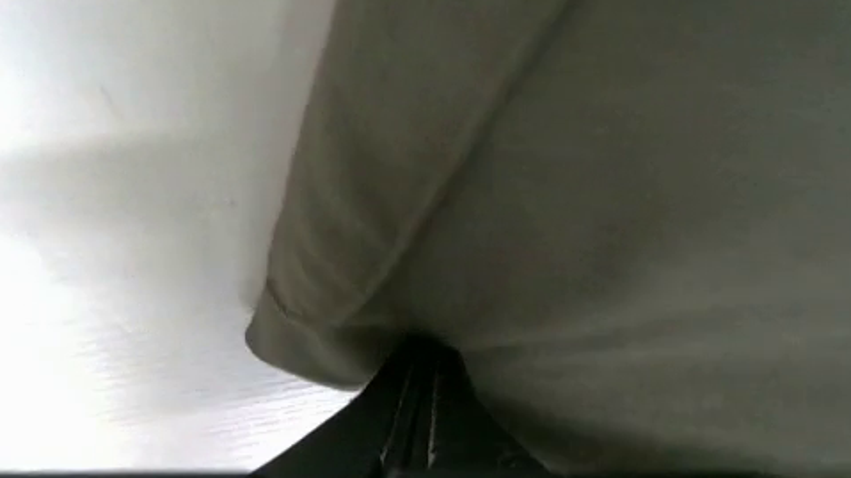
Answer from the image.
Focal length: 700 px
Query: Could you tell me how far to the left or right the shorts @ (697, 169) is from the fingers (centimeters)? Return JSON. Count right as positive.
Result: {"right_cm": 4.3}
